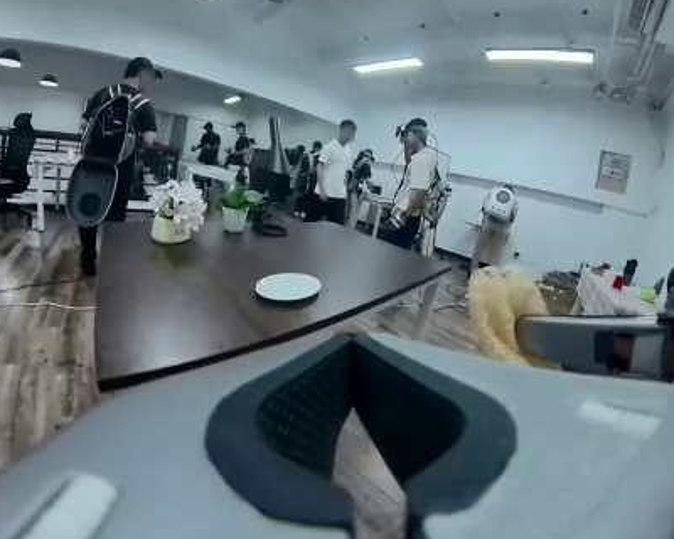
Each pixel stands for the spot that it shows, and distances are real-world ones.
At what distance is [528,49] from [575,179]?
199.3cm

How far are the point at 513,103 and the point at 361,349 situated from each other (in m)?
4.602

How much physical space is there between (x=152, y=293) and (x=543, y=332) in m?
0.607

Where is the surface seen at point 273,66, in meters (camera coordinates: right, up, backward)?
(-1.141, 3.405, -3.392)

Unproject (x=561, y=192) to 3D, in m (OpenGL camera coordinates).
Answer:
(3.204, 0.921, -2.764)

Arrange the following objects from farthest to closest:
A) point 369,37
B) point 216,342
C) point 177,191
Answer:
point 369,37 → point 177,191 → point 216,342

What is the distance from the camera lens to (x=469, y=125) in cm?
339.0

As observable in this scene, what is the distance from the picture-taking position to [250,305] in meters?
0.536

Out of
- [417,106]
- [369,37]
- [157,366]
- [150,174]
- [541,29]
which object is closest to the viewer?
[157,366]

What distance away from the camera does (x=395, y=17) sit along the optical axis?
7.497 feet

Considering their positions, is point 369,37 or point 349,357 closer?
point 349,357

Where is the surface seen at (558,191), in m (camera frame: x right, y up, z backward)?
(3.169, 0.953, -2.791)

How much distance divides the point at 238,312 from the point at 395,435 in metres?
0.471

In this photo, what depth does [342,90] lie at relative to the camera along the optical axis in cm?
444.3

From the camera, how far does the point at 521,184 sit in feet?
10.202

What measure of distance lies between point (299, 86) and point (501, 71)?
3.516m

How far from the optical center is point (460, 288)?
2872mm

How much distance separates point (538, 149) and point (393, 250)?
11.601ft

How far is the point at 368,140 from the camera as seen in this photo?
15.325 ft

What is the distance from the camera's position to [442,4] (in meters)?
1.820

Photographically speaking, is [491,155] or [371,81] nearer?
[491,155]

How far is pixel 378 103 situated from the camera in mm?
4362
